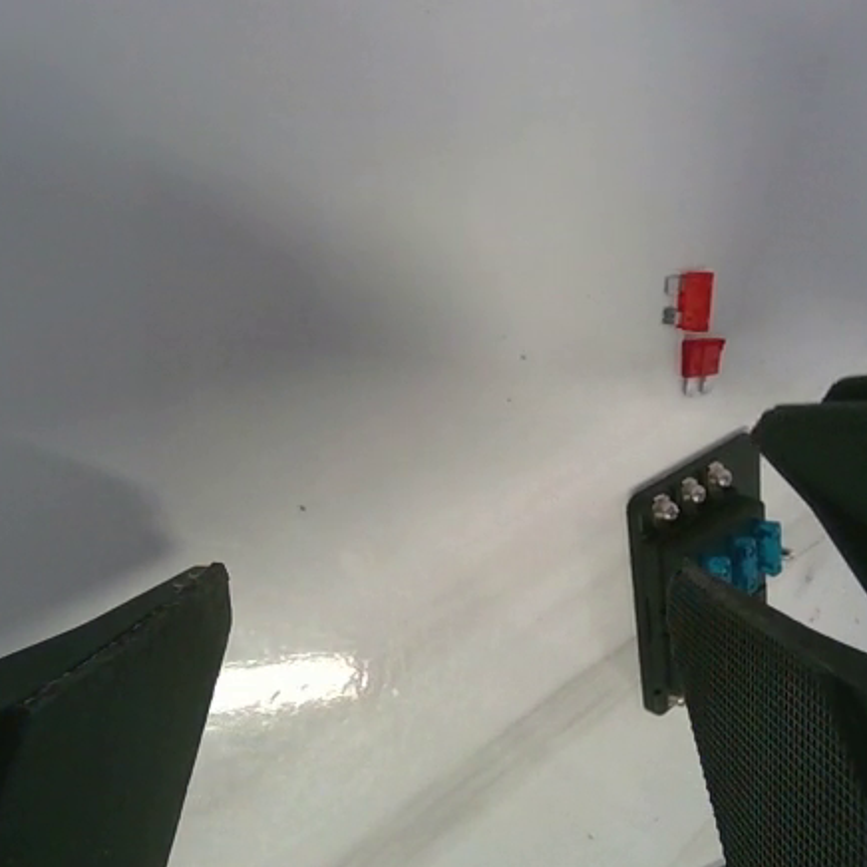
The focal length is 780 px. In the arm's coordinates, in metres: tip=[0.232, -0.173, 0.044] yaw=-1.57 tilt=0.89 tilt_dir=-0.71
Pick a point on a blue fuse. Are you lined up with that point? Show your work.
Blue fuse: at (768, 531)
Where the gripper would land if lowered straight down: (316, 527)
Error right in the picture ≈ 0.151 m
Error up in the picture ≈ -0.025 m
Picture right, in the arm's axes = (cos(yaw), sin(yaw)) = (cos(-1.57), sin(-1.57)) = (0.001, -1.000)
Picture up, in the arm's axes = (-sin(yaw), cos(yaw)) = (1.000, 0.001)
Move = error right × picture right + error up × picture up = 0.151 × (0.001, -1.000) + (-0.025) × (1.000, 0.001) = (-0.025, -0.151) m
Goal = tip + move = (0.232, -0.173) + (-0.025, -0.151) = (0.207, -0.324) m
Distance to move = √((-0.025)² + (-0.151)²) = 0.153 m
Lined up (within 0.02 m)? 0.153 ≥ 0.02, so no
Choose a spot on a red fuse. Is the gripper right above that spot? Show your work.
Red fuse: at (700, 352)
Where the gripper would land if lowered straight down: (316, 527)
Error right in the picture ≈ 0.140 m
Error up in the picture ≈ 0.032 m
Picture right, in the arm's axes = (cos(yaw), sin(yaw)) = (cos(-1.57), sin(-1.57)) = (0.001, -1.000)
Picture up, in the arm's axes = (-sin(yaw), cos(yaw)) = (1.000, 0.001)
Move = error right × picture right + error up × picture up = 0.140 × (0.001, -1.000) + 0.032 × (1.000, 0.001) = (0.032, -0.140) m
Goal = tip + move = (0.232, -0.173) + (0.032, -0.140) = (0.264, -0.313) m
Distance to move = √(0.032² + (-0.140)²) = 0.144 m
Lined up (within 0.02 m)? 0.144 ≥ 0.02, so no
